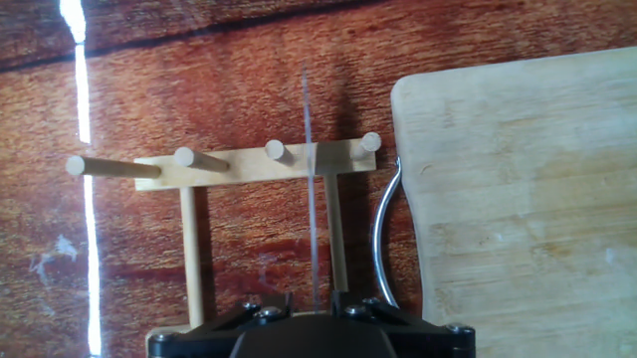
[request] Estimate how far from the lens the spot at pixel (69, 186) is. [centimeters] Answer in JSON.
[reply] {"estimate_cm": 30.6}
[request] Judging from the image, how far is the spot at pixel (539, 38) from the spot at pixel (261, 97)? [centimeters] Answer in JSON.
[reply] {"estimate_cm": 19.6}
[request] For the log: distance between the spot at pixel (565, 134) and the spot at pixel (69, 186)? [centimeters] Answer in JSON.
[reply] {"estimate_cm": 32.9}
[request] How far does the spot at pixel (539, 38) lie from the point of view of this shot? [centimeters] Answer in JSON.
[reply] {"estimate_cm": 31.0}
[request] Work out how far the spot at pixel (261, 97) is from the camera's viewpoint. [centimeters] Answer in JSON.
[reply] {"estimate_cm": 30.8}
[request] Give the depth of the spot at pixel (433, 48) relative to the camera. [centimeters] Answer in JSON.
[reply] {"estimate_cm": 30.9}
